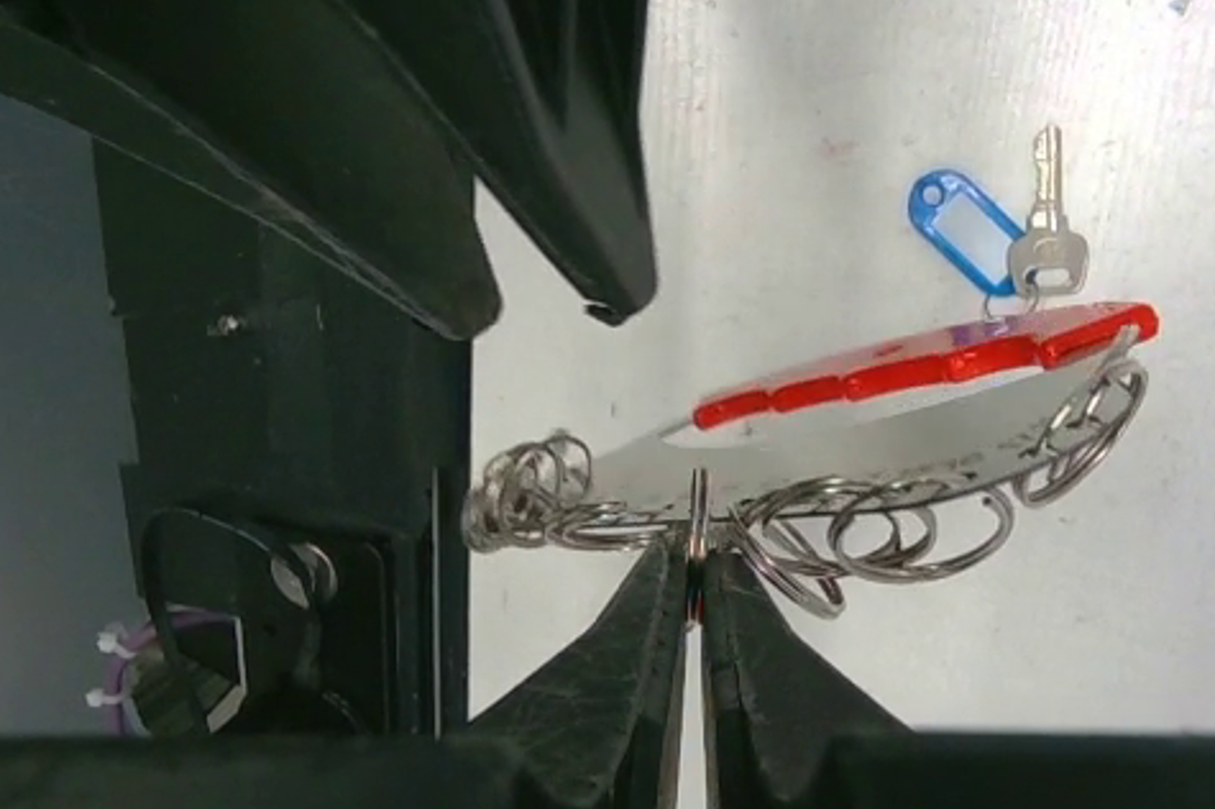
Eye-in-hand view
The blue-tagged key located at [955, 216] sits 0.324 meters from the camera.
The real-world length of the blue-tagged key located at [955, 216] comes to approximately 0.040 meters.
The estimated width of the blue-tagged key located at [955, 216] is 0.022 meters.
